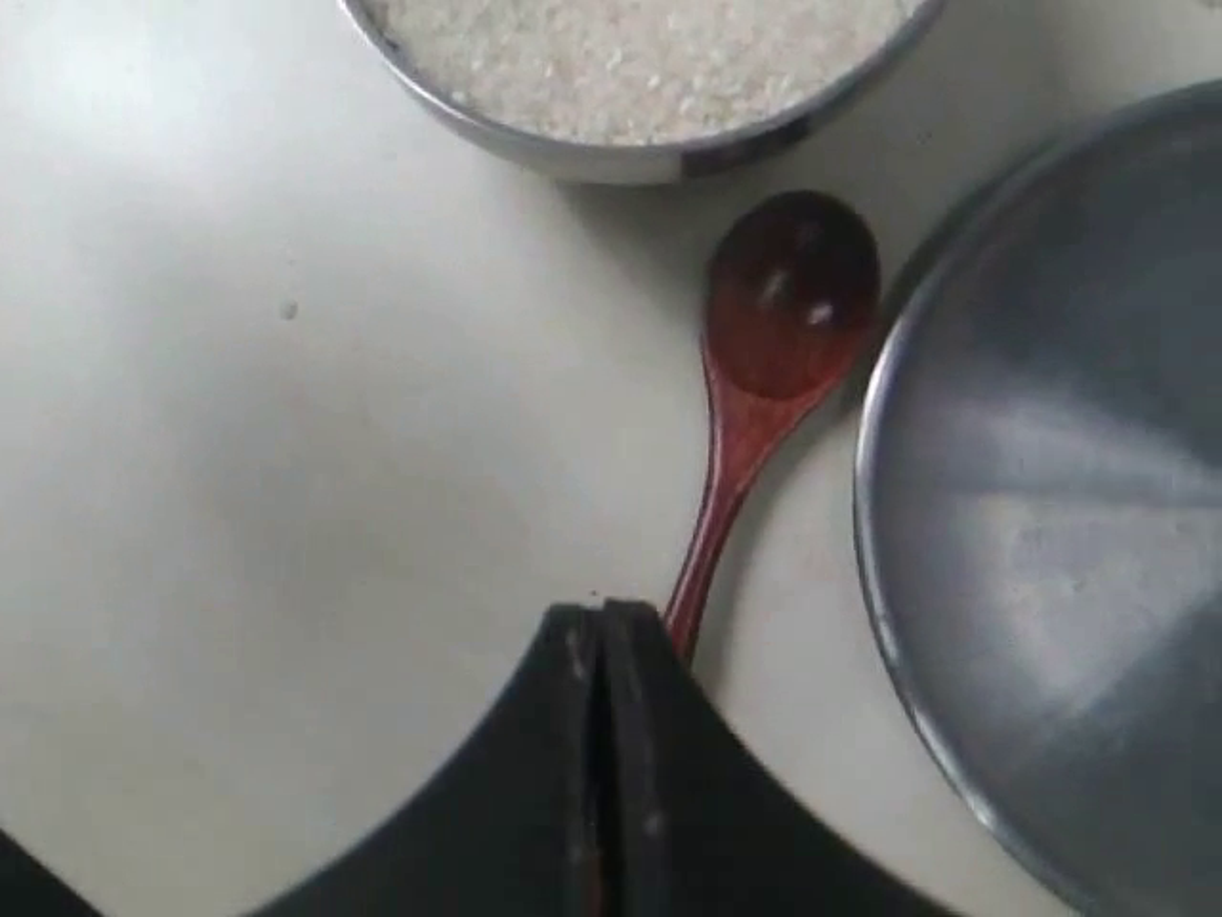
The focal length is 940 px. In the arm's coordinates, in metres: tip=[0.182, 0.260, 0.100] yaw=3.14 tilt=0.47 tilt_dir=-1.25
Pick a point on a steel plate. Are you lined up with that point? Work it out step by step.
Steel plate: at (1041, 453)
Where the gripper would land: (667, 592)
Offset right in the image: about 0.087 m
Offset up in the image: about 0.034 m
Image right, in the arm's axes = (cos(yaw), sin(yaw)) = (cos(3.14), sin(3.14)) = (-1.000, 0.002)
Image up, in the arm's axes = (-sin(yaw), cos(yaw)) = (-0.002, -1.000)
Move = offset right * image right + offset up * image up = 0.087 * (-1.000, 0.002) + 0.034 * (-0.002, -1.000) = (-0.087, -0.034) m
Goal = tip + move = (0.182, 0.260) + (-0.087, -0.034) = (0.095, 0.226) m
Length of the move = sqrt((-0.087)^2 + (-0.034)^2) = 0.093 m
Lined up (within 0.02 m)? 0.093 >= 0.02, so no
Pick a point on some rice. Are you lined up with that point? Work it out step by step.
Rice: at (583, 71)
Where the gripper would land: (667, 592)
Offset right in the image: about -0.015 m
Offset up in the image: about 0.107 m
Image right, in the arm's axes = (cos(yaw), sin(yaw)) = (cos(3.14), sin(3.14)) = (-1.000, 0.002)
Image up, in the arm's axes = (-sin(yaw), cos(yaw)) = (-0.002, -1.000)
Move = offset right * image right + offset up * image up = -0.015 * (-1.000, 0.002) + 0.107 * (-0.002, -1.000) = (0.015, -0.107) m
Goal = tip + move = (0.182, 0.260) + (0.015, -0.107) = (0.197, 0.153) m
Length of the move = sqrt(0.015^2 + (-0.107)^2) = 0.108 m
Lined up (within 0.02 m)? 0.108 >= 0.02, so no
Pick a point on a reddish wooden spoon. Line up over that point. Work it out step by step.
Reddish wooden spoon: at (795, 276)
Where the gripper would land: (667, 592)
Offset right in the image: about 0.030 m
Offset up in the image: about 0.075 m
Image right, in the arm's axes = (cos(yaw), sin(yaw)) = (cos(3.14), sin(3.14)) = (-1.000, 0.002)
Image up, in the arm's axes = (-sin(yaw), cos(yaw)) = (-0.002, -1.000)
Move = offset right * image right + offset up * image up = 0.030 * (-1.000, 0.002) + 0.075 * (-0.002, -1.000) = (-0.030, -0.075) m
Goal = tip + move = (0.182, 0.260) + (-0.030, -0.075) = (0.152, 0.185) m
Length of the move = sqrt((-0.030)^2 + (-0.075)^2) = 0.081 m
Already lined up (within 0.02 m)? 0.081 >= 0.02, so no
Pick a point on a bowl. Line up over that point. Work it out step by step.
Bowl: at (659, 163)
Where the gripper would land: (667, 592)
Offset right in the image: about 0.001 m
Offset up in the image: about 0.087 m
Image right, in the arm's axes = (cos(yaw), sin(yaw)) = (cos(3.14), sin(3.14)) = (-1.000, 0.002)
Image up, in the arm's axes = (-sin(yaw), cos(yaw)) = (-0.002, -1.000)
Move = offset right * image right + offset up * image up = 0.001 * (-1.000, 0.002) + 0.087 * (-0.002, -1.000) = (-0.001, -0.087) m
Goal = tip + move = (0.182, 0.260) + (-0.001, -0.087) = (0.181, 0.173) m
Length of the move = sqrt((-0.001)^2 + (-0.087)^2) = 0.087 m
Already lined up (within 0.02 m)? 0.087 >= 0.02, so no
